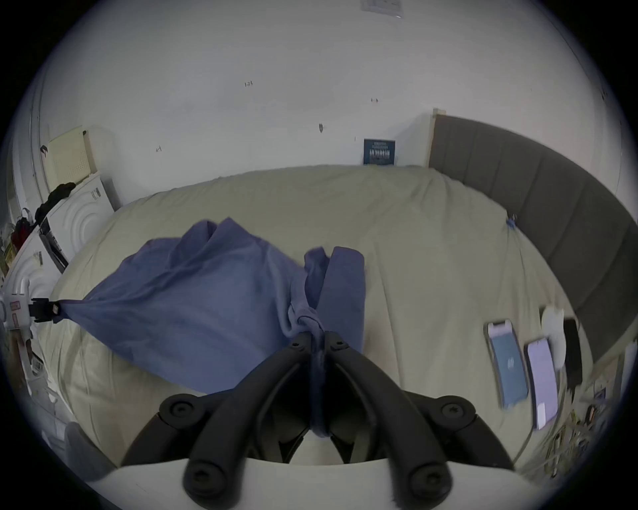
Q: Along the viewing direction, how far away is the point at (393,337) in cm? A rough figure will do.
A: Roughly 22 cm
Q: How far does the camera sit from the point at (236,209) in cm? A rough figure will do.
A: Roughly 52 cm
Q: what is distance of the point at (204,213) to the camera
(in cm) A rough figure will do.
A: Roughly 52 cm
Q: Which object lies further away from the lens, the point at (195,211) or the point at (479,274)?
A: The point at (195,211)
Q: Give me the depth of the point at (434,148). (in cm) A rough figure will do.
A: Roughly 74 cm
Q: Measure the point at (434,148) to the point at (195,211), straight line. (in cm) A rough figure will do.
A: Roughly 110 cm
